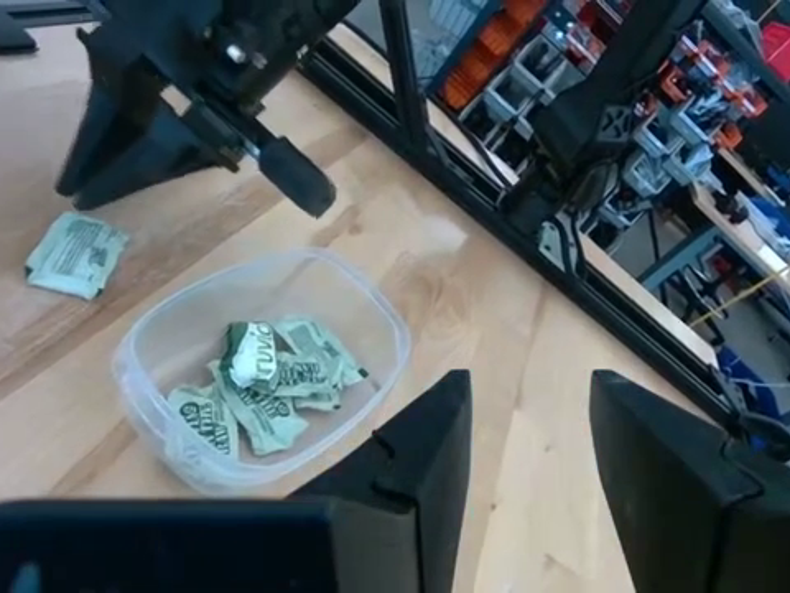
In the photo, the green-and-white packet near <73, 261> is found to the left of the gripper.
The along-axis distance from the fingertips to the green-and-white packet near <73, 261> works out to 15.2 centimetres.
